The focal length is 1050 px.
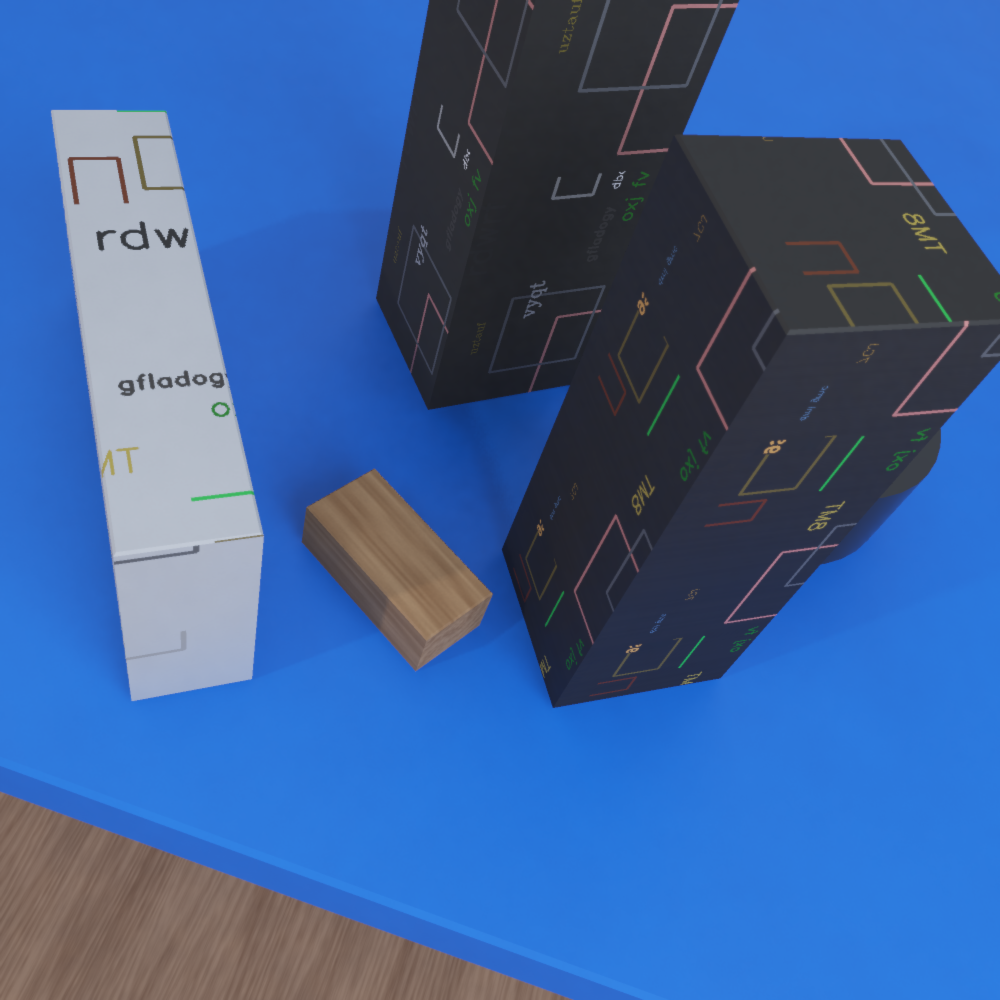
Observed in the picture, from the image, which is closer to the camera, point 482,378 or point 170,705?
point 170,705

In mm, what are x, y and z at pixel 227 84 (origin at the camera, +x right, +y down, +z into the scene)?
(-139, -212, 534)

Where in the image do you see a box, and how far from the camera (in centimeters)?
[159, 407], 29.8 centimeters

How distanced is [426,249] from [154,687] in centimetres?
19.0

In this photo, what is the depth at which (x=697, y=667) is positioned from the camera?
37.6 cm

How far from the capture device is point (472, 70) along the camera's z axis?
339 millimetres

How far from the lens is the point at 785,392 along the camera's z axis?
240 millimetres

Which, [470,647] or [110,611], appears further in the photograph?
[470,647]

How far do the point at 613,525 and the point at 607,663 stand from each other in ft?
0.201

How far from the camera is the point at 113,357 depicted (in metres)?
0.305

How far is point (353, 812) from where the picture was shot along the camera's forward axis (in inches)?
13.12

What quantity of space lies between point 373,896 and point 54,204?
1.068ft

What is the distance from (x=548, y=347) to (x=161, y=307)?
16.8 centimetres

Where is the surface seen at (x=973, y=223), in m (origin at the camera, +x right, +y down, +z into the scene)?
(0.278, -0.163, 0.617)

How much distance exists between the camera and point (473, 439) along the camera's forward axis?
434 mm

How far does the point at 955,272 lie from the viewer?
24.8 cm

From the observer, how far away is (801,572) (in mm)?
330
